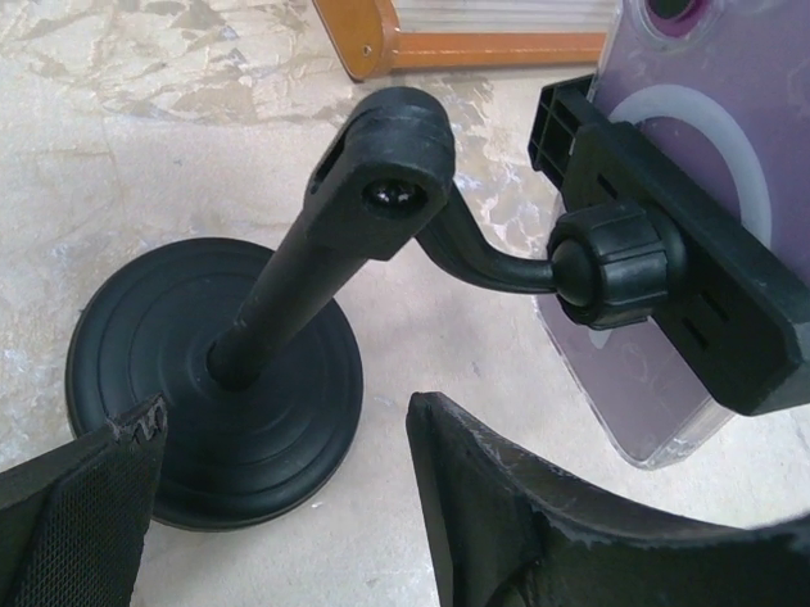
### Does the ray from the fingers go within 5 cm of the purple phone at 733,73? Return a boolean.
false

